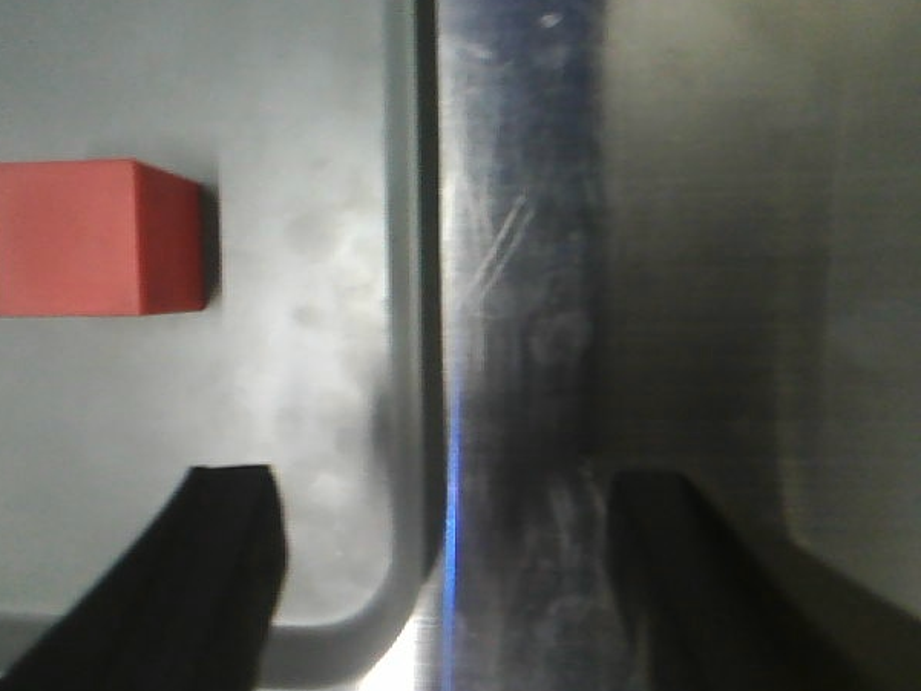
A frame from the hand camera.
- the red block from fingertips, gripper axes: left 3 inches / up 1 inch / forward 3 inches
